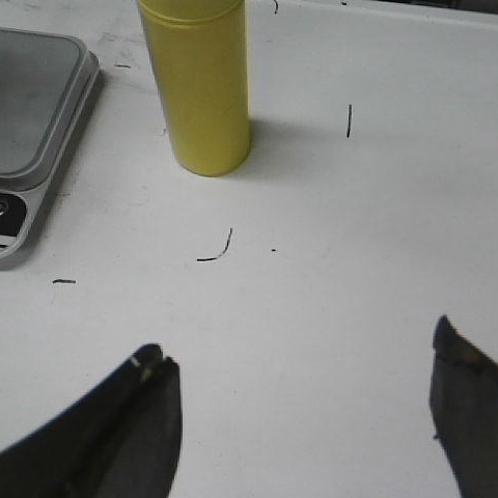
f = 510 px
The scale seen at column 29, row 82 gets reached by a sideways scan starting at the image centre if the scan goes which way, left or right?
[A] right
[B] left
B
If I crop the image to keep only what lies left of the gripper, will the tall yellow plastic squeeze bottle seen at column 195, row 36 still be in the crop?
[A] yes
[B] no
A
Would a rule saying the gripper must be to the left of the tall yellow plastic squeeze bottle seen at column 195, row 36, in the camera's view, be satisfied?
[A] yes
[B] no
B
